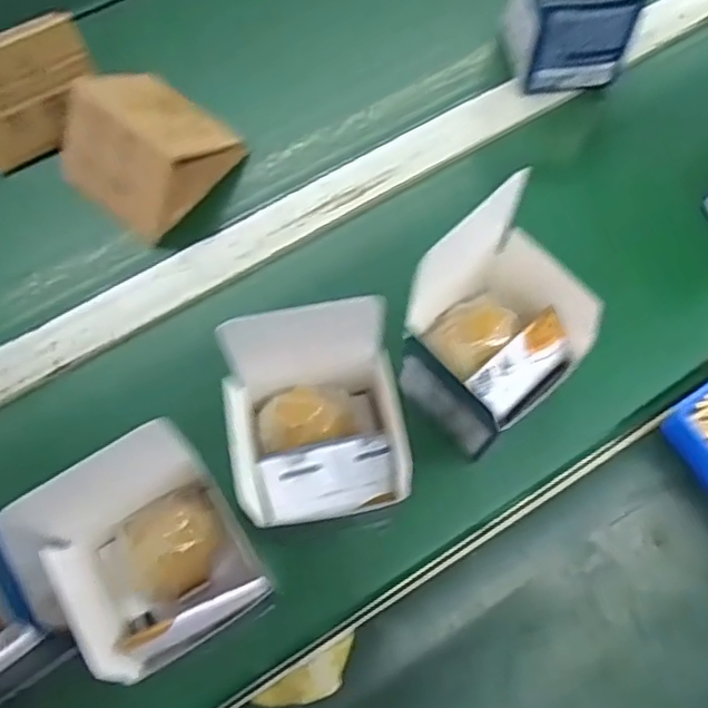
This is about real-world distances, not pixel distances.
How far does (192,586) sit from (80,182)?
13.11 inches

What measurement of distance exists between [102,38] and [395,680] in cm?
76.9

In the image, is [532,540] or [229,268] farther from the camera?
[229,268]

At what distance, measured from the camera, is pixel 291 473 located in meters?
0.414

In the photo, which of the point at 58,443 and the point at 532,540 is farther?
the point at 58,443

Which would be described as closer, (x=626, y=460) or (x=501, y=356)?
(x=501, y=356)

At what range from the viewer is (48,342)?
51.3 cm

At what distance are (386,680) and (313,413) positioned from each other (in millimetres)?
182

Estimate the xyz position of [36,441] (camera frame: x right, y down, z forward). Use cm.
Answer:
(-25.4, 7.0, 57.2)

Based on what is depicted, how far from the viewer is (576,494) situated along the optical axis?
48.8cm

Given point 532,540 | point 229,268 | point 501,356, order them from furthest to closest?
point 229,268, point 532,540, point 501,356

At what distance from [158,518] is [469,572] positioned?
20.8 centimetres

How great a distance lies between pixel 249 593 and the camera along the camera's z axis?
0.376m

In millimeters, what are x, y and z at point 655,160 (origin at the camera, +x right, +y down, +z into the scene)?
(254, -163, 603)

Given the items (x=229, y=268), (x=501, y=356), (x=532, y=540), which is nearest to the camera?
(x=501, y=356)

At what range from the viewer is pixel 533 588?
46.2 cm

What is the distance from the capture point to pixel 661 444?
0.496 m

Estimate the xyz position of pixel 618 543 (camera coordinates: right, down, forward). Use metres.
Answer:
(0.175, 0.126, 0.474)

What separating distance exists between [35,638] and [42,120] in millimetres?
385

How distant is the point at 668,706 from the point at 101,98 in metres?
0.549

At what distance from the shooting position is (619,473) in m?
0.492

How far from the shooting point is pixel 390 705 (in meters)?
0.446

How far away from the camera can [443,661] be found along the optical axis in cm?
45.4
